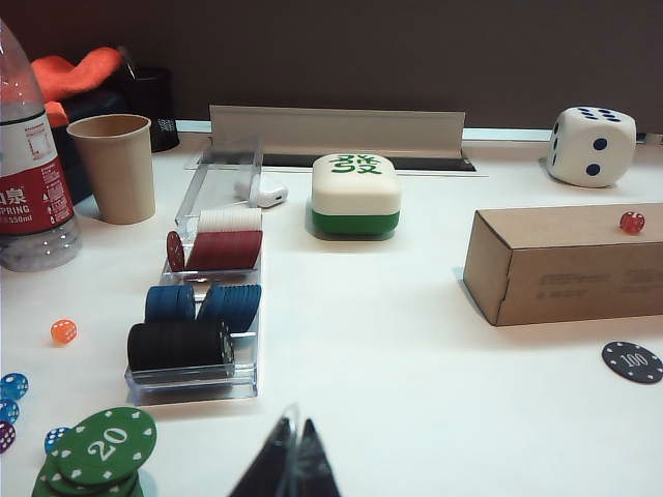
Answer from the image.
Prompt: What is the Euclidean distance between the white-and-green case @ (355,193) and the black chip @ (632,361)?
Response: 0.252 meters

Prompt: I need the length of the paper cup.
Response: 0.110 meters

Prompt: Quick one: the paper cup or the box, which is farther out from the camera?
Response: the paper cup

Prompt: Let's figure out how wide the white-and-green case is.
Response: 0.084 meters

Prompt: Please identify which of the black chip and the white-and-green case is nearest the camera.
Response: the black chip

